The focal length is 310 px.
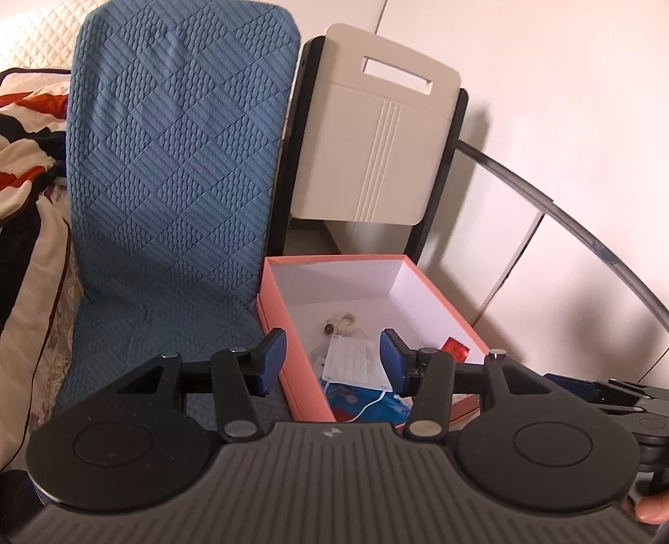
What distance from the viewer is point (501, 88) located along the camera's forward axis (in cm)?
55.0

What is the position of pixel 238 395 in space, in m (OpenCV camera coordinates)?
(-0.024, 0.033, 0.072)

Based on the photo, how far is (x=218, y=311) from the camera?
1.726 ft

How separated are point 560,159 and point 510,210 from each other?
155 mm

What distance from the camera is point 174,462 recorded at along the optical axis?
45 millimetres

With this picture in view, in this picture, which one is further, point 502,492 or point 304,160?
point 304,160

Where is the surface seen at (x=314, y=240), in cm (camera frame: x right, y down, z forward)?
(-9.6, -11.7, 155.1)

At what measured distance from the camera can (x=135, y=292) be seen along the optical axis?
1.520ft

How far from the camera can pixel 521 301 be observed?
1.779 ft

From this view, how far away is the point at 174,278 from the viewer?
0.48 m

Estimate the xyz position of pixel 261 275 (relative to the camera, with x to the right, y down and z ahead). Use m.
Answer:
(-0.126, 0.018, 0.539)

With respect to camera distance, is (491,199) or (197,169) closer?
(197,169)

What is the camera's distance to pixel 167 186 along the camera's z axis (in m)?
0.42

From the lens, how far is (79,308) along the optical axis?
0.41 meters

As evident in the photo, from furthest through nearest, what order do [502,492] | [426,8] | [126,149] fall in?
[426,8]
[126,149]
[502,492]

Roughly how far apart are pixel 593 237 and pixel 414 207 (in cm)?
35.8

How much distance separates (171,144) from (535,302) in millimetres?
677

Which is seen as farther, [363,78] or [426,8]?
[426,8]

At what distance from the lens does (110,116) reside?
34.8cm

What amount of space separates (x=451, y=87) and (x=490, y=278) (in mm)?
399

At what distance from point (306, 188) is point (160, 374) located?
45.5 centimetres

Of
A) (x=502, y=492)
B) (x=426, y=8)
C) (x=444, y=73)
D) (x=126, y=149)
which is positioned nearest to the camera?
(x=502, y=492)

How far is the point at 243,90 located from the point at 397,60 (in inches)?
10.27
